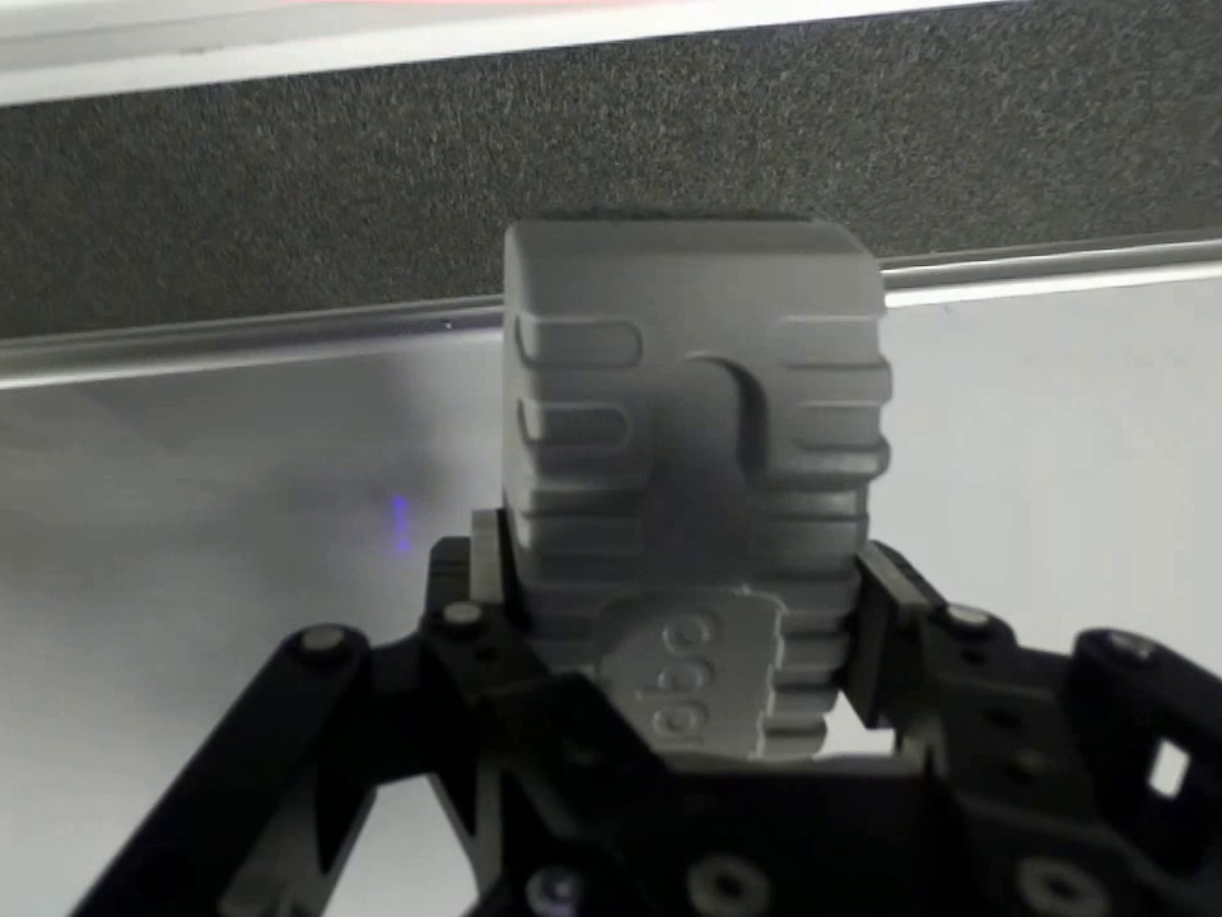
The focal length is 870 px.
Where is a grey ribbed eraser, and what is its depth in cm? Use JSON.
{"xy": [696, 377], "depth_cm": 13.2}
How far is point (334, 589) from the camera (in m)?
0.429
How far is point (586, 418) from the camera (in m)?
0.133
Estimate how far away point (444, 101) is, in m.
1.395
